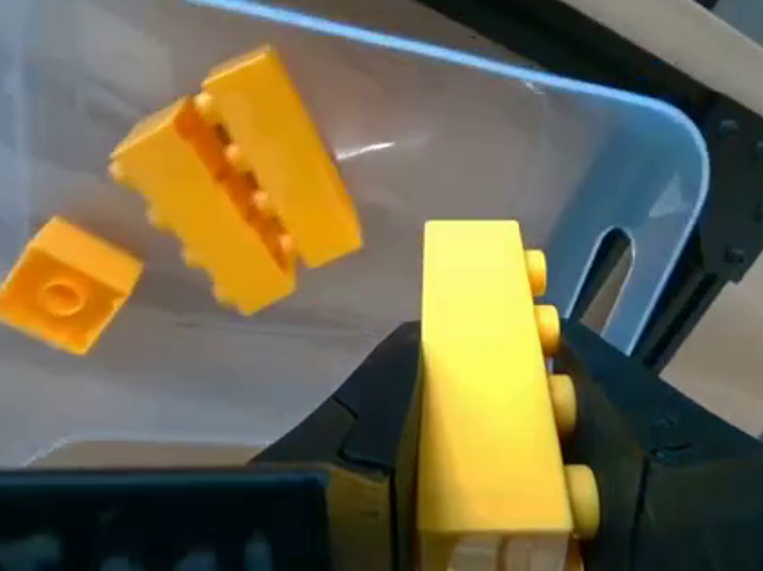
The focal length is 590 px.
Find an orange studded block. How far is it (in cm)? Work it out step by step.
Position in the image: (226, 165)
Edge pixels: (182, 98), (294, 267)
Size in the image = √((294 − 182)² + (267 − 98)²) = 203 px
Real size ≈ 6.1 cm
Distance from the camera = focal length × real size ÷ size in the image = 590 × 6.1 ÷ 203 = 17.7 cm
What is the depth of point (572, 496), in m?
0.082
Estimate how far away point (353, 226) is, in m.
0.186
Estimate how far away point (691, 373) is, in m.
0.299
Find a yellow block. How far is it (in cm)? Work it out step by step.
Position in the image: (69, 282)
Edge pixels: (34, 336), (98, 239)
Size in the image = √((98 − 34)² + (336 − 239)²) = 116 px
Real size ≈ 3.7 cm
Distance from the camera = focal length × real size ÷ size in the image = 590 × 3.7 ÷ 116 = 18.8 cm
